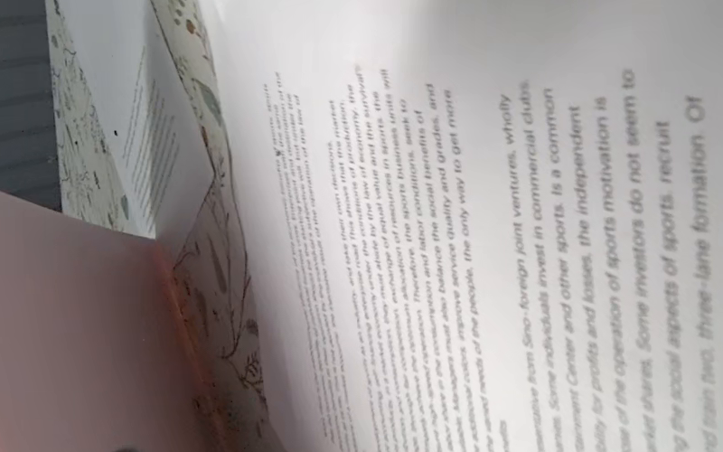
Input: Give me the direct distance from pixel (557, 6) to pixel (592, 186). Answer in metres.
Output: 0.03 m.
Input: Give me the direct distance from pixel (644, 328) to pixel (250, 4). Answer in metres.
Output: 0.17 m.
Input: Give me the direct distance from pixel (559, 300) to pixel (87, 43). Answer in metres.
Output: 0.45 m.
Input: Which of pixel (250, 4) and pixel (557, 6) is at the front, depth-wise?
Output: Pixel (557, 6).
